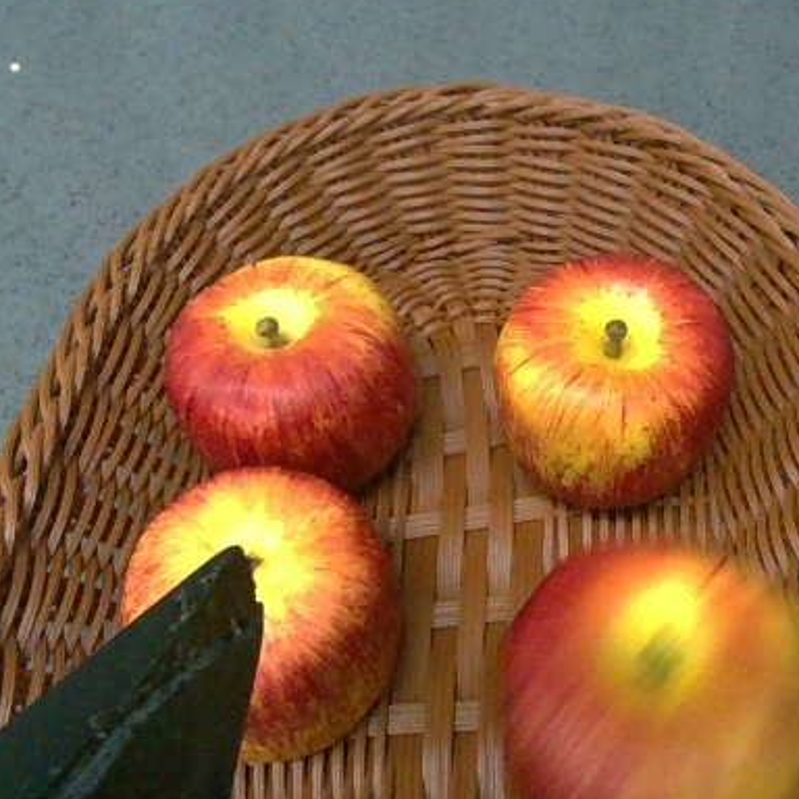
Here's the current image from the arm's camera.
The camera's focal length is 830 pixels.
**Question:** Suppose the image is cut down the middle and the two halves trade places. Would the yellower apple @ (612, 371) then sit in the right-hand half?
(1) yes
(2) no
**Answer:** (2) no

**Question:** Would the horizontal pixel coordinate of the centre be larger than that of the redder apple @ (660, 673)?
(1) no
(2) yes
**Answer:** (1) no

